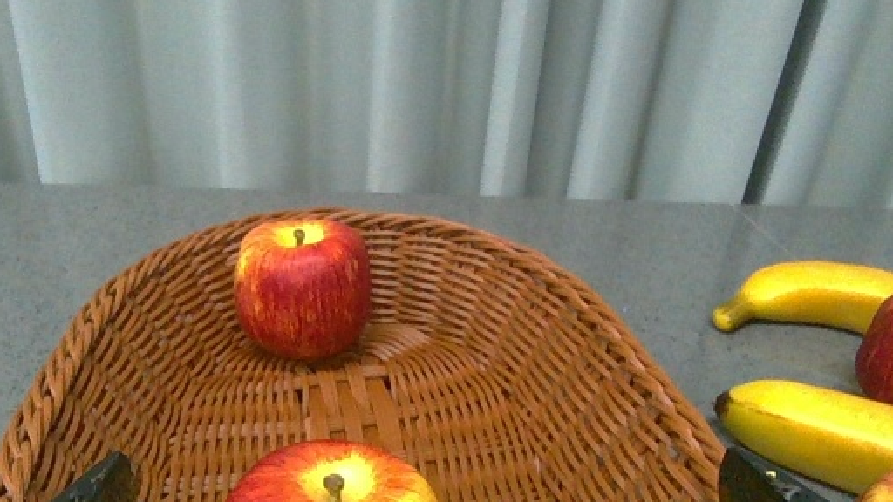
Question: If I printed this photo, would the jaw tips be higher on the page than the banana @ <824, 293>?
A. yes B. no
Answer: B

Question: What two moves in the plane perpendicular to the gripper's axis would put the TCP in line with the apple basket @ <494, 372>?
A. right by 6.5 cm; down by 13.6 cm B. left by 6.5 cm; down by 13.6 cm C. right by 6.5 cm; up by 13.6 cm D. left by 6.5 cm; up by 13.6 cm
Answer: A

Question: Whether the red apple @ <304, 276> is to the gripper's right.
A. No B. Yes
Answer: A

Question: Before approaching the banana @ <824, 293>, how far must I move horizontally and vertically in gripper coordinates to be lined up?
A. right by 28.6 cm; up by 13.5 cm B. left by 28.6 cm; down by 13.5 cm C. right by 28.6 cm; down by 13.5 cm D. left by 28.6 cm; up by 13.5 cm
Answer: C

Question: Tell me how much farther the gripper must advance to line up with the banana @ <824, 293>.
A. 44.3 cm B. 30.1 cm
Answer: B

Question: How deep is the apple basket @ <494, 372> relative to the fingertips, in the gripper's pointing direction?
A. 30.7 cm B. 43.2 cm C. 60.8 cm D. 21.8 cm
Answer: D

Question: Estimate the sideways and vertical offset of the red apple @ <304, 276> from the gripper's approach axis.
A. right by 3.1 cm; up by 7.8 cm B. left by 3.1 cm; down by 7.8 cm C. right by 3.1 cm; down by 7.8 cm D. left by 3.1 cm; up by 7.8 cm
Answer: B

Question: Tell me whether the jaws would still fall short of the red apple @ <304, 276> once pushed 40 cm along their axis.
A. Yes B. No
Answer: B

